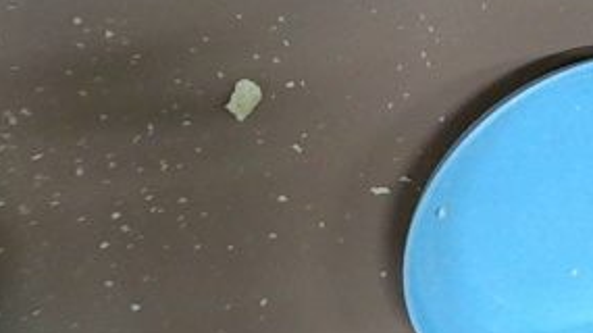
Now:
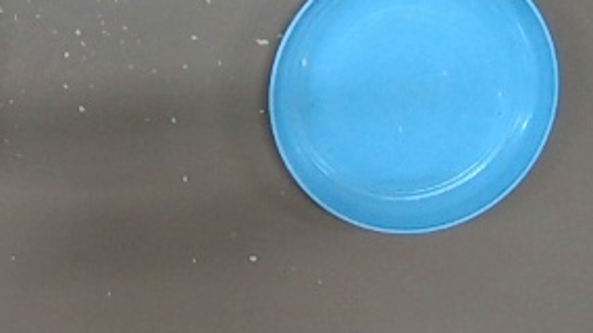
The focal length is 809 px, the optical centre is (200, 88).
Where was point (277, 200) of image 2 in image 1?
out of view
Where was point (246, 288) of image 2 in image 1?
out of view
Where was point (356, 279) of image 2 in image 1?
out of view
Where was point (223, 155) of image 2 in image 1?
[334, 332]
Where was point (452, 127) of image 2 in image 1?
out of view
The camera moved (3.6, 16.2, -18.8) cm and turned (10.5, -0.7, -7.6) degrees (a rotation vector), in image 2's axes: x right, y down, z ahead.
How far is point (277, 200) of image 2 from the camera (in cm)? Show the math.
In image 1: out of view, so can't triangulate
Depth by eye: about 58.4 cm
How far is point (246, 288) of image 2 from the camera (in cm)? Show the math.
In image 1: out of view, so can't triangulate
Depth by eye: about 59.8 cm
